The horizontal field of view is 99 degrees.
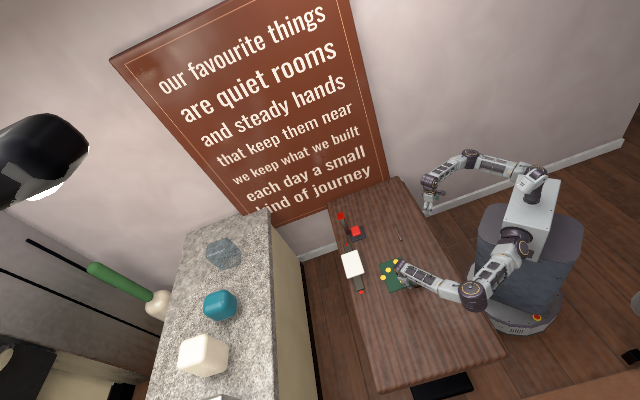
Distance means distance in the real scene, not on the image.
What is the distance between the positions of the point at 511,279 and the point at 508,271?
591 mm

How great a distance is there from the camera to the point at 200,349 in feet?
4.706

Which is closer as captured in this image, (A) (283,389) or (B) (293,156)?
(A) (283,389)

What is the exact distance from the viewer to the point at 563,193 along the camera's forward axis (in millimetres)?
2613

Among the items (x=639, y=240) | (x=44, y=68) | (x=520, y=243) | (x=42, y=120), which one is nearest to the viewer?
(x=42, y=120)

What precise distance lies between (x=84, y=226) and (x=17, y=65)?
4.282 ft

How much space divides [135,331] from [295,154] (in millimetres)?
2442

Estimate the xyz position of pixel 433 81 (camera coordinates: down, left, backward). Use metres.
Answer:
(-0.852, -0.816, -1.965)

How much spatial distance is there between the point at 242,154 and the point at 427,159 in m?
1.595

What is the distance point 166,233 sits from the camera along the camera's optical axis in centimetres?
252.7

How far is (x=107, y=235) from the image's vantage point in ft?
7.960

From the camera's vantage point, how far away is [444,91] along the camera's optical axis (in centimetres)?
203.2

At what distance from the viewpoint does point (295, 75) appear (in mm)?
1709

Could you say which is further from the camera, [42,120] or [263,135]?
[263,135]

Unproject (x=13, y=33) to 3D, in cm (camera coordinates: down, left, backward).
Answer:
(-86.0, 158.3, -141.2)

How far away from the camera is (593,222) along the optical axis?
2354 mm

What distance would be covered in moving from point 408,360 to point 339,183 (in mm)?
1381

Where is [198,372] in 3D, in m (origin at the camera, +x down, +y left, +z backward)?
(0.938, 0.661, -1.487)

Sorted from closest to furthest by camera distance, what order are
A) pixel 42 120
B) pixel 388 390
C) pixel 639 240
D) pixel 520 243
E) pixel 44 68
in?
pixel 42 120 < pixel 520 243 < pixel 388 390 < pixel 44 68 < pixel 639 240

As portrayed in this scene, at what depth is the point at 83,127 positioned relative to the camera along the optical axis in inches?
70.05

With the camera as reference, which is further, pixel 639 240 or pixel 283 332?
pixel 639 240

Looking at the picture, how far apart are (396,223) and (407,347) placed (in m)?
0.866

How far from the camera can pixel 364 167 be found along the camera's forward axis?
2.295m
